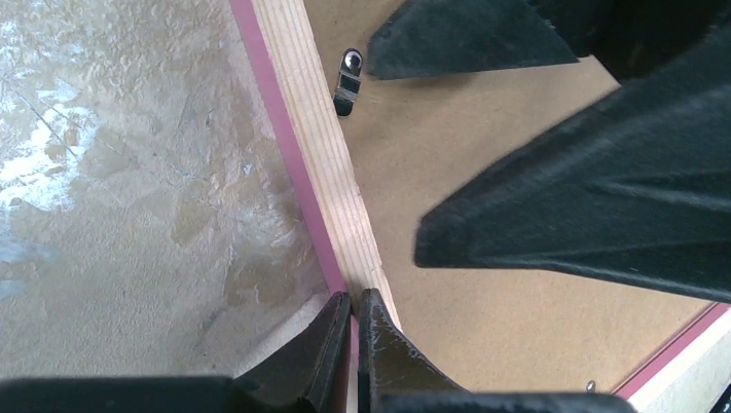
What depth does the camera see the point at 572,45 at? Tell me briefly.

It's 14.7cm away.

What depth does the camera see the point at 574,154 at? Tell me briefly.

It's 7.1cm away.

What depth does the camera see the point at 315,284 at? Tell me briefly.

It's 16.2cm away.

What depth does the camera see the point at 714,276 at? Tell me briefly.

It's 8.8cm away.

